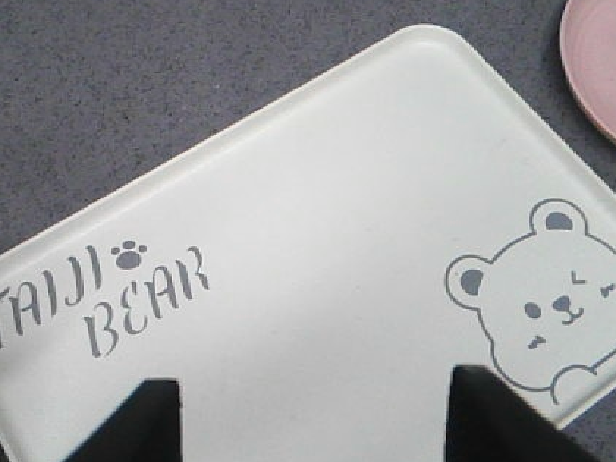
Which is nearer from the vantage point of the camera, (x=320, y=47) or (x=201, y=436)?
(x=201, y=436)

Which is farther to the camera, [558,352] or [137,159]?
[137,159]

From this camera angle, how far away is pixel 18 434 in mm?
393

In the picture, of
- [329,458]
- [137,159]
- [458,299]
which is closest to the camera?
[329,458]

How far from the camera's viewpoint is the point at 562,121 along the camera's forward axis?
486 millimetres

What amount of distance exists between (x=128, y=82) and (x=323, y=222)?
16.9 cm

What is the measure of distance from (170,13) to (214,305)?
8.87 inches

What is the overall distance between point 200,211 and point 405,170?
5.20 inches

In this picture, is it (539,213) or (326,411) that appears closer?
(326,411)

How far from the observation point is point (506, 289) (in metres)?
0.430

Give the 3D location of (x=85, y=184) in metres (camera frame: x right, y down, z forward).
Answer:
(-0.141, -0.030, 0.462)

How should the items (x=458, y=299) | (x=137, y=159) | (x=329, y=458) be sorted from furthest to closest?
(x=137, y=159) → (x=458, y=299) → (x=329, y=458)

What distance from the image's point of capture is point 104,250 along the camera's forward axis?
43.8 cm

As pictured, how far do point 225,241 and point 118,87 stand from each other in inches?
5.52

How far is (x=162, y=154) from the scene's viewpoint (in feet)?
1.544

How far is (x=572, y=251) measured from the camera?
44.1 centimetres

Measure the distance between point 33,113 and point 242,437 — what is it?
0.842 ft

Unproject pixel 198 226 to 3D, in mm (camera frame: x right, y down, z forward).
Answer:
(-67, -3, 444)

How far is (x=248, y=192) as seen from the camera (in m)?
0.454

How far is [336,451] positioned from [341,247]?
0.390 feet

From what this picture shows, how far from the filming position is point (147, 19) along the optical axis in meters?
0.518

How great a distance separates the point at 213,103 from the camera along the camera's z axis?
488mm

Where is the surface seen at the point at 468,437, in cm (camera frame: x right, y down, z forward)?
(2.4, 3.1, 10.8)
